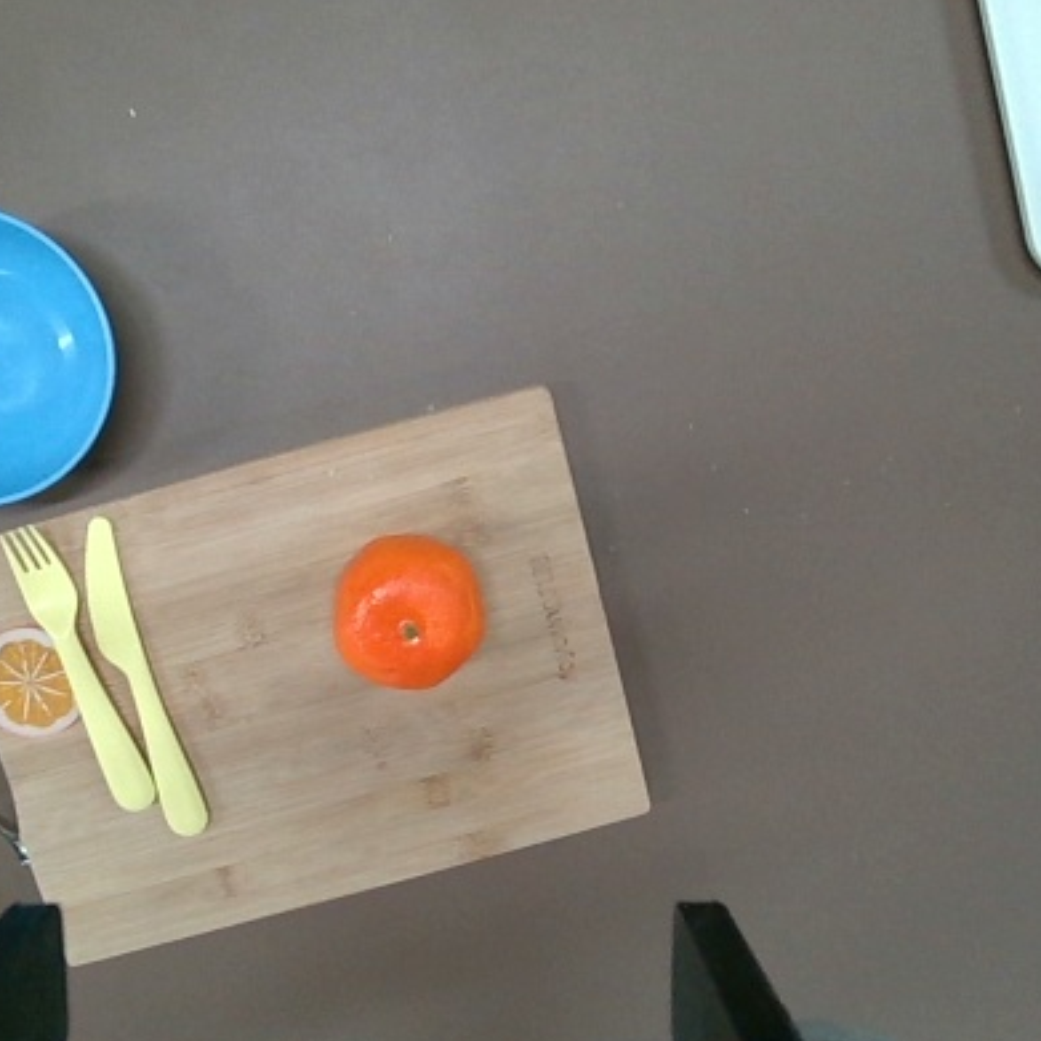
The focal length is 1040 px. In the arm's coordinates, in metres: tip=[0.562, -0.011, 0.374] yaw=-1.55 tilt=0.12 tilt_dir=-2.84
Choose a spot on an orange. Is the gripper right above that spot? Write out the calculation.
Orange: pixel (408, 597)
Spot straight below the gripper: (392, 515)
Offset right in the image: about 0.007 m
Offset up in the image: about -0.028 m
Image right, in the arm's axes = (cos(yaw), sin(yaw)) = (cos(-1.55), sin(-1.55)) = (0.021, -1.000)
Image up, in the arm's axes = (-sin(yaw), cos(yaw)) = (1.000, 0.021)
Move = offset right * image right + offset up * image up = 0.007 * (0.021, -1.000) + (-0.028) * (1.000, 0.021) = (-0.028, -0.008) m
New position = tip + move = (0.562, -0.011) + (-0.028, -0.008) = (0.534, -0.019) m
Length of the move = sqrt((-0.028)^2 + (-0.008)^2) = 0.029 m
Lined up (within 0.02 m)? 0.029 >= 0.02, so no
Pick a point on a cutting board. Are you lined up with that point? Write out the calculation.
Cutting board: pixel (350, 784)
Spot straight below the gripper: (392, 515)
Offset right in the image: about -0.026 m
Offset up in the image: about -0.143 m
Image right, in the arm's axes = (cos(yaw), sin(yaw)) = (cos(-1.55), sin(-1.55)) = (0.021, -1.000)
Image up, in the arm's axes = (-sin(yaw), cos(yaw)) = (1.000, 0.021)
Move = offset right * image right + offset up * image up = -0.026 * (0.021, -1.000) + (-0.143) * (1.000, 0.021) = (-0.144, 0.023) m
New position = tip + move = (0.562, -0.011) + (-0.144, 0.023) = (0.418, 0.012) m
Length of the move = sqrt((-0.144)^2 + 0.023^2) = 0.146 m
Lined up (within 0.02 m)? 0.146 >= 0.02, so no
